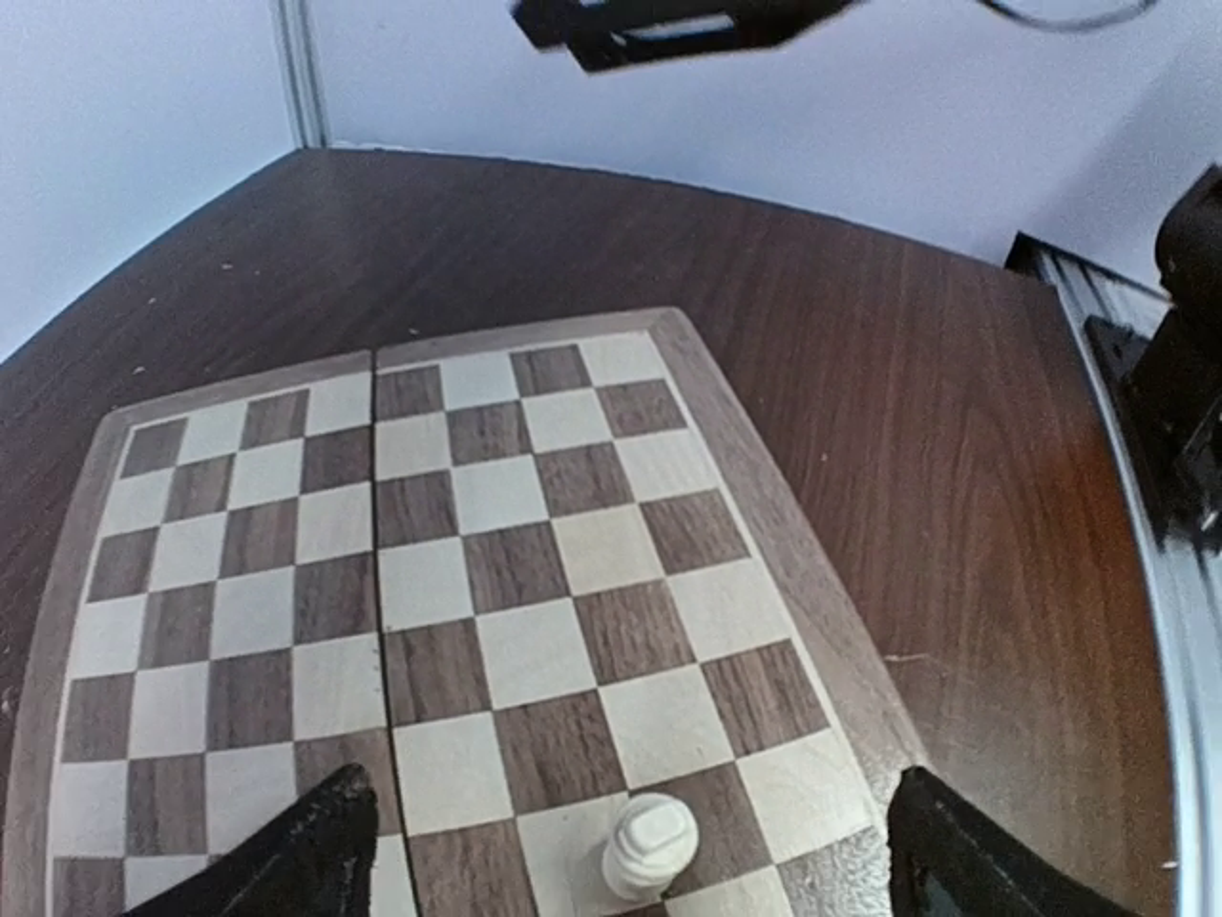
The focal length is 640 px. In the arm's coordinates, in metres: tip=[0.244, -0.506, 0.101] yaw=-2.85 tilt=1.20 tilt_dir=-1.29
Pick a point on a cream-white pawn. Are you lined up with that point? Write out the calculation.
Cream-white pawn: at (655, 835)
Going straight down, the gripper lands at: (632, 826)
Error right in the picture ≈ 0.004 m
Error up in the picture ≈ -0.001 m
Picture right, in the arm's axes = (cos(yaw), sin(yaw)) = (cos(-2.85), sin(-2.85)) = (-0.958, -0.287)
Picture up, in the arm's axes = (-sin(yaw), cos(yaw)) = (0.287, -0.958)
Move = error right × picture right + error up × picture up = 0.004 × (-0.958, -0.287) + (-0.001) × (0.287, -0.958) = (-0.004, 0.000) m
Target = tip + move = (0.244, -0.506) + (-0.004, 0.000) = (0.240, -0.506) m
Distance to move = √((-0.004)² + 0.000²) = 0.004 m
Lined up (within 0.02 m)? 0.004 < 0.02, so yes
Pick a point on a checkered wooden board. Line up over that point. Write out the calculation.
Checkered wooden board: at (472, 577)
Going straight down, the gripper lands at: (632, 826)
Error right in the picture ≈ -0.049 m
Error up in the picture ≈ 0.085 m
Picture right, in the arm's axes = (cos(yaw), sin(yaw)) = (cos(-2.85), sin(-2.85)) = (-0.958, -0.287)
Picture up, in the arm's axes = (-sin(yaw), cos(yaw)) = (0.287, -0.958)
Move = error right × picture right + error up × picture up = -0.049 × (-0.958, -0.287) + 0.085 × (0.287, -0.958) = (0.071, -0.067) m
Target = tip + move = (0.244, -0.506) + (0.071, -0.067) = (0.315, -0.573) m
Distance to move = √(0.071² + (-0.067)²) = 0.098 m
Lined up already (within 0.02 m)? 0.098 ≥ 0.02, so no
